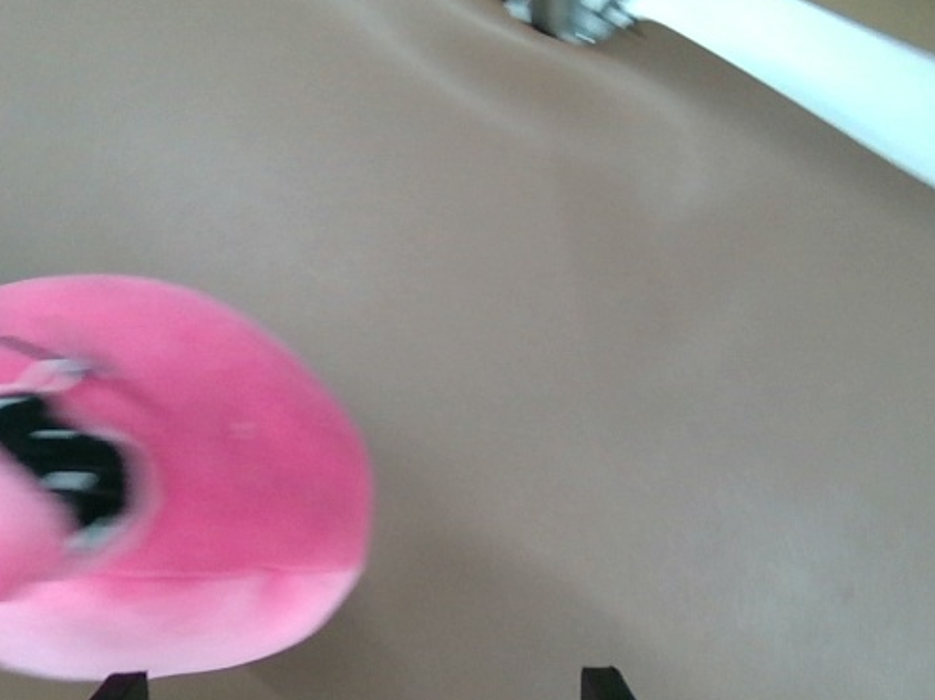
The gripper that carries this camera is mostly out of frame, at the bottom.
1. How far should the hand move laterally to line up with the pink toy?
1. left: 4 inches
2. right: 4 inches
1
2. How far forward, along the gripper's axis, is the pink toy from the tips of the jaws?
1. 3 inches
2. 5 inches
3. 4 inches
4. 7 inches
3
